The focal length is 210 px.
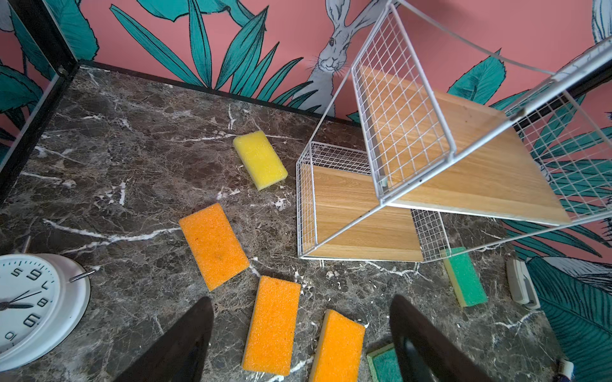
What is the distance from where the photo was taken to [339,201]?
0.477m

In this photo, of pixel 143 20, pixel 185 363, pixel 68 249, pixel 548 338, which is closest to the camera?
pixel 185 363

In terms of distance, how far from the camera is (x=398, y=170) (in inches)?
8.42

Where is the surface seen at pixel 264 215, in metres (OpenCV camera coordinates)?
(-0.070, 0.055, 0.418)

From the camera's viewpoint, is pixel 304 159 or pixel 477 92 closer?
pixel 304 159

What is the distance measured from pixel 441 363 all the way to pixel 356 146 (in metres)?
0.552

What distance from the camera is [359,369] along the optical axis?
35.8cm

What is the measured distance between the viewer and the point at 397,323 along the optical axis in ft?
0.289

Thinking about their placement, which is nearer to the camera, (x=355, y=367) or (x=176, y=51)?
(x=355, y=367)

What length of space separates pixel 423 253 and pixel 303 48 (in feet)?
1.688

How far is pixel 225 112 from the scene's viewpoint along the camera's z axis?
1.604 ft

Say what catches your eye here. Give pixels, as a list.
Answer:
- clock (36,304)

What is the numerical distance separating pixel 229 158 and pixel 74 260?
26.7 cm

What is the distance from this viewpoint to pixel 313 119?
22.77 inches

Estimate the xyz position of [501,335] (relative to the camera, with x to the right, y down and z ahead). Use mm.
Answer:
(457, 320, 486)

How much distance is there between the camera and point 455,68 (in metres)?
0.542

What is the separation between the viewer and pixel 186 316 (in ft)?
0.263

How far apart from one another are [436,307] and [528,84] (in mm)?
628
